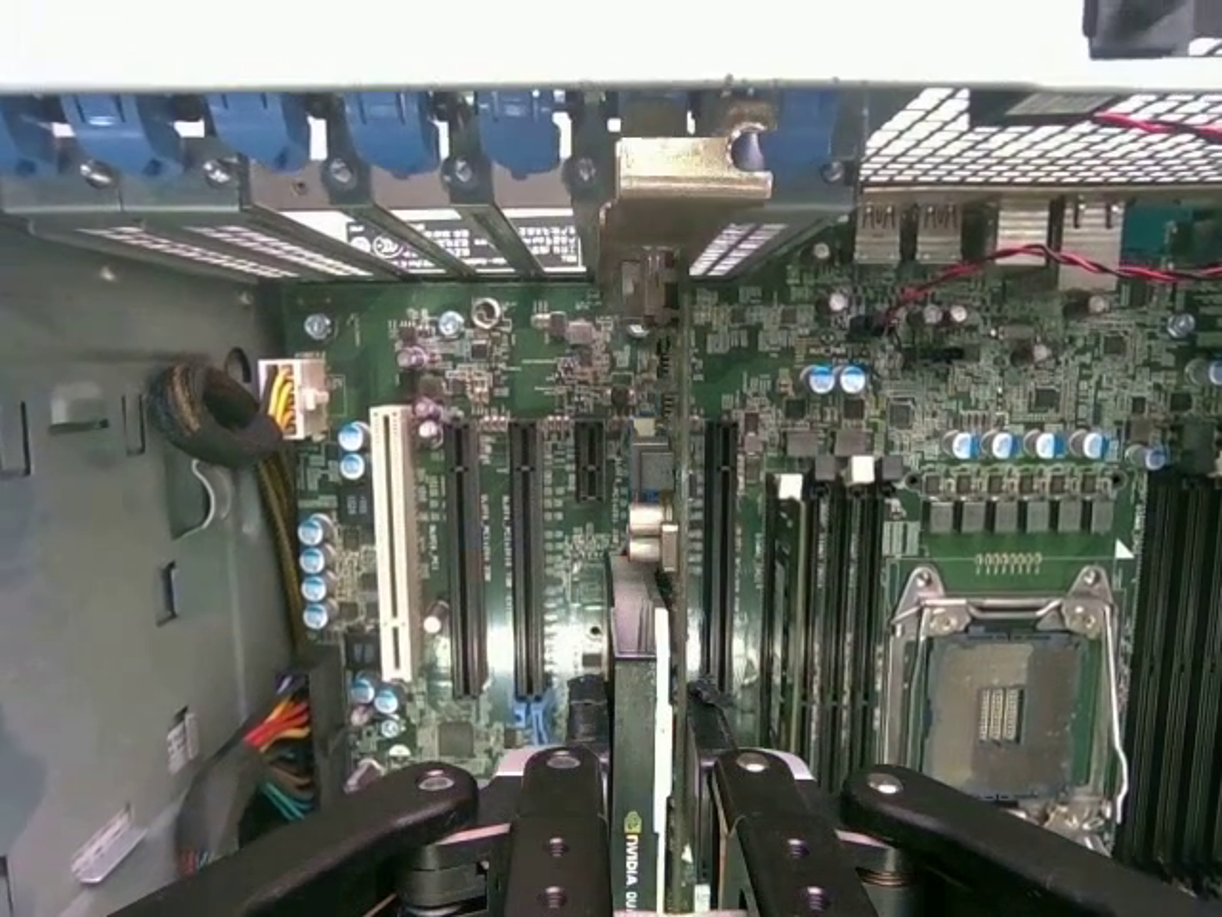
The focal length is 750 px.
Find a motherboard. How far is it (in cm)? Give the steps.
Location: (913, 495)
Endpoints: (299, 474), (1138, 563)
Apparent size = sqrt((1138 - 299)**2 + (563 - 474)**2) = 844 px
True size ~ 27.5 cm
Depth = focal length * true size / apparent size = 750 * 27.5 / 844 = 24.4 cm
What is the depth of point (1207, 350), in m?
0.236
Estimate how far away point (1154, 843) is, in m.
0.253
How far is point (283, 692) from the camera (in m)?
0.220
